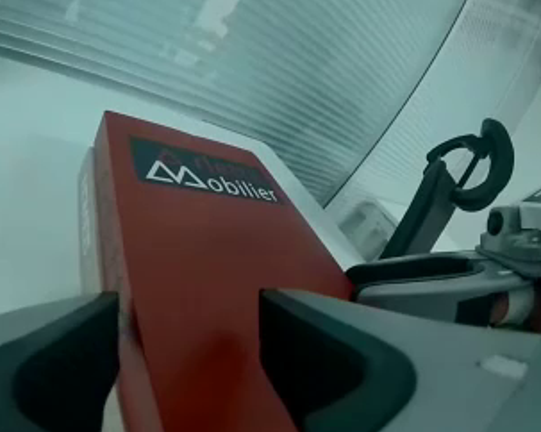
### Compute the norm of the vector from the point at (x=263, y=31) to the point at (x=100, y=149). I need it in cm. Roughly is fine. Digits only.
44

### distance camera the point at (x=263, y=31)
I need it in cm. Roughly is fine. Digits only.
45

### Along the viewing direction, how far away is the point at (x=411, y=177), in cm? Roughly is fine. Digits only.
124

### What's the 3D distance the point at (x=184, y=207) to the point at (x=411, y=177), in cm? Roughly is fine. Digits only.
130

